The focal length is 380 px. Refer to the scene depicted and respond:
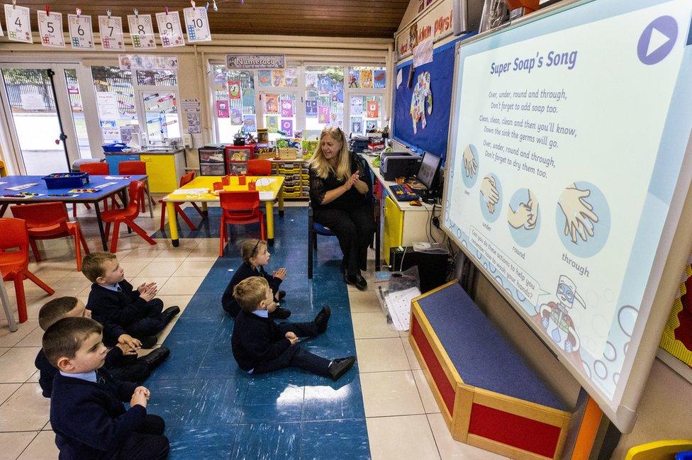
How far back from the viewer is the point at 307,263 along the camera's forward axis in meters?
3.87

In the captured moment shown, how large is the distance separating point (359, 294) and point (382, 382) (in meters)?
1.10

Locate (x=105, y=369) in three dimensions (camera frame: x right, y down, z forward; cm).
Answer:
(-121, 70, 191)

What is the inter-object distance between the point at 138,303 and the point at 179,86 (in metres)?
5.01

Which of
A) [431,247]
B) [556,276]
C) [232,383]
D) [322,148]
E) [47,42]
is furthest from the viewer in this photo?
[47,42]

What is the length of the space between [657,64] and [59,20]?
5.33 m

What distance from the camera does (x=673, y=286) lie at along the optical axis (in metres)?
0.96

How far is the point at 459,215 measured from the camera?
231cm

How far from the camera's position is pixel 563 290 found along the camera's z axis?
1.37 meters

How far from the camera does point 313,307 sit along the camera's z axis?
3088mm

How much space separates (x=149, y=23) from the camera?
4.02 meters

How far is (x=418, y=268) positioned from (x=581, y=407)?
1.53 metres

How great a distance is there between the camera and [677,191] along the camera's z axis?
3.06 ft

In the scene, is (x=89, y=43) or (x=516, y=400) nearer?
(x=516, y=400)

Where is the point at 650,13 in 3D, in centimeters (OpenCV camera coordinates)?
(81, -58, 102)

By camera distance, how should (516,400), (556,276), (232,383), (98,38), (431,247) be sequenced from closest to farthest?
(556,276), (516,400), (232,383), (431,247), (98,38)

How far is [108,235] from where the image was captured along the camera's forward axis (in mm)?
4531

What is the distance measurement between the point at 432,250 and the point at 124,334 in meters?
2.15

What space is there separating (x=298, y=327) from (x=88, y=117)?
6.52 meters

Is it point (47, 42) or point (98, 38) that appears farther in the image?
point (98, 38)

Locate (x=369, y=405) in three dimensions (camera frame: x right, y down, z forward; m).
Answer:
(0.13, 0.96, 2.08)

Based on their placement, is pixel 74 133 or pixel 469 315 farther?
pixel 74 133

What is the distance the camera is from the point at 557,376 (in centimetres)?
184
